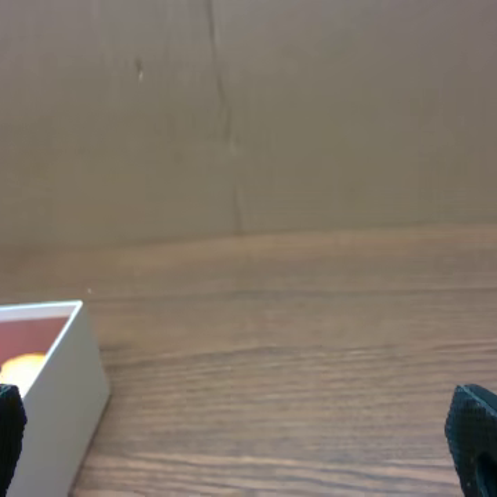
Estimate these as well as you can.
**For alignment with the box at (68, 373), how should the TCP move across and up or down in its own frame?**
0.112 meters left, then 0.136 meters down.

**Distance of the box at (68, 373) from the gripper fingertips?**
0.245 meters.

